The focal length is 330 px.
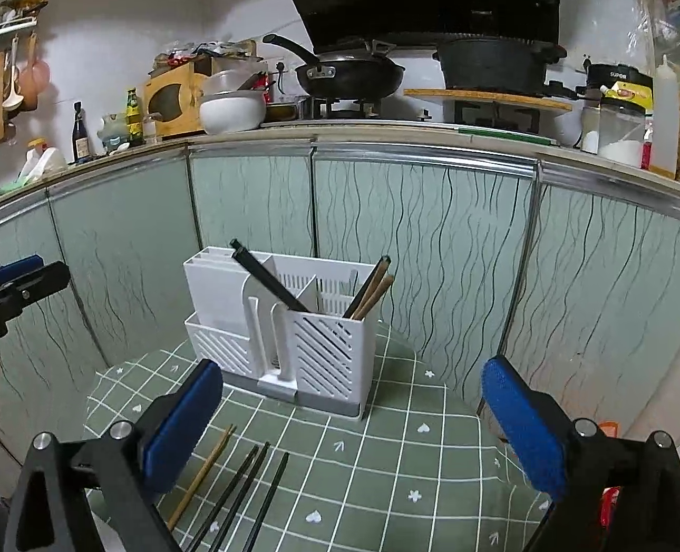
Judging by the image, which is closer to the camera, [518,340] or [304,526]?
[304,526]

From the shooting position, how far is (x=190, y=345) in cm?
51.4

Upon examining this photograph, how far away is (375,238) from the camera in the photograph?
66.2 centimetres

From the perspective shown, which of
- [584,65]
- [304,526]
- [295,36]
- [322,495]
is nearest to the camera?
[304,526]

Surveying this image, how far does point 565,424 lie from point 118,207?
3.037 ft

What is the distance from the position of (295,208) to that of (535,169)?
51.1 centimetres

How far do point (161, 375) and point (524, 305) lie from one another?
0.646 m

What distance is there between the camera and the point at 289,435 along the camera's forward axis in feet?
1.188

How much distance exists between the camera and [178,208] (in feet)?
2.881

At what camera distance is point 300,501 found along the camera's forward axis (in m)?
0.282

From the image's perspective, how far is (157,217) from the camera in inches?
32.15

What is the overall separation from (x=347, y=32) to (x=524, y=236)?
96.4cm

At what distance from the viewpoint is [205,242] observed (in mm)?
960

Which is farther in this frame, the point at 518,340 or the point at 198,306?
the point at 518,340

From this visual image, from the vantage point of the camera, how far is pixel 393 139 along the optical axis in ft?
1.821

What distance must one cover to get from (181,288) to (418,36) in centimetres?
114.8

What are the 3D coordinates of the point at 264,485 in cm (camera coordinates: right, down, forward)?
(-8.5, 23.2, 29.8)

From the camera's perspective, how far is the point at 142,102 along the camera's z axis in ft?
3.547

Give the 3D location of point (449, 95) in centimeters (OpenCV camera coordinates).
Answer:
(24.1, -40.3, 61.4)

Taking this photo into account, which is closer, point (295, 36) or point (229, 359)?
point (229, 359)

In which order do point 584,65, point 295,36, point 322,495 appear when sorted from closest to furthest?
1. point 322,495
2. point 584,65
3. point 295,36

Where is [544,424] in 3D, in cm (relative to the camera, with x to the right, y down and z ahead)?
(5.4, 4.0, 6.7)

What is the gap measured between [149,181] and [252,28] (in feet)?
3.237
